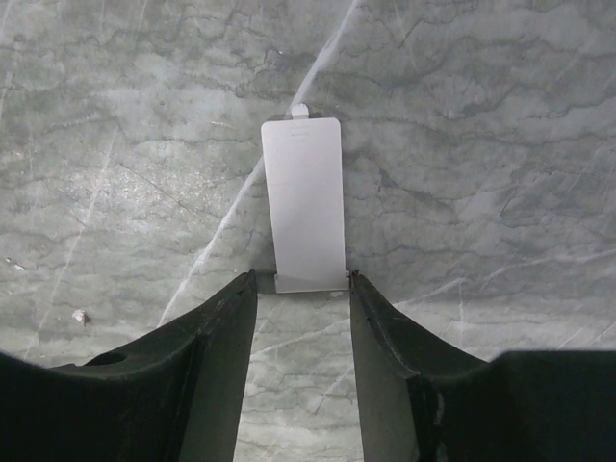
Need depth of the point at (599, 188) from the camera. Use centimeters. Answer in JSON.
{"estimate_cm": 13.5}
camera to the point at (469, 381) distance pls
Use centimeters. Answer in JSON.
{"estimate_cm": 3.9}
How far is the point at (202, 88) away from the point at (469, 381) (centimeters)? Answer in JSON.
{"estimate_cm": 11.1}
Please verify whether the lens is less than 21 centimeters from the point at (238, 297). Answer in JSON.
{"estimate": true}
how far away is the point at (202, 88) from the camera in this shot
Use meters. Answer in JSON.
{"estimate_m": 0.123}
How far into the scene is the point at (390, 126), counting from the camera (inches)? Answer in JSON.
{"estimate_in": 5.0}
